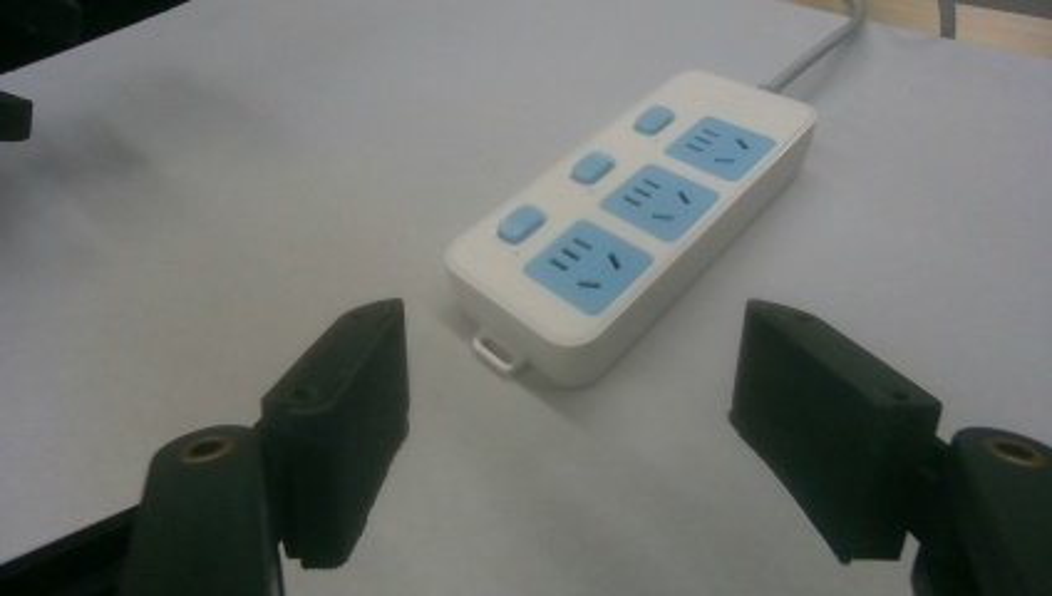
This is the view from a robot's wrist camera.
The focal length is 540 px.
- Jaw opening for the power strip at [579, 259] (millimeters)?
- That'd be about 73 millimeters.
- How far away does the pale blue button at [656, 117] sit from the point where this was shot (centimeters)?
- Roughly 24.1 centimeters from the viewpoint.
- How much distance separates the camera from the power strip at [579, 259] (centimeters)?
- 19.3 centimeters from the camera.
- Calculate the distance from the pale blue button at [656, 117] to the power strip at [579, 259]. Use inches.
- It comes to 3.6 inches.
